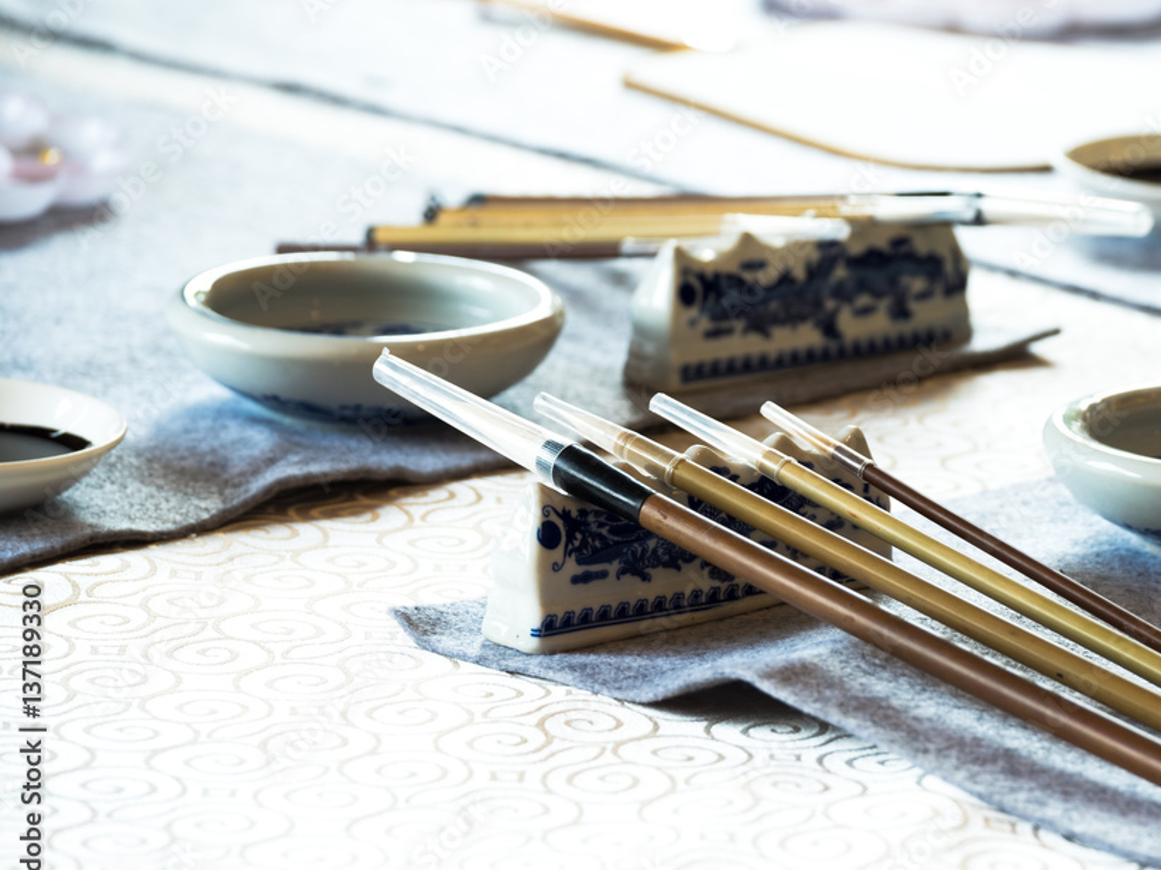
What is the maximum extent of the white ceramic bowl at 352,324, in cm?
12.3 cm

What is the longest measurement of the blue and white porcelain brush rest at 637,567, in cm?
10.3 cm

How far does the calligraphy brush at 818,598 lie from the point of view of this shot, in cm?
59.0 cm

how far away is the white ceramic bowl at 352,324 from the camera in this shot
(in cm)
85.0 cm

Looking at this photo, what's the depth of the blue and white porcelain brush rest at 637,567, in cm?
64.2 cm

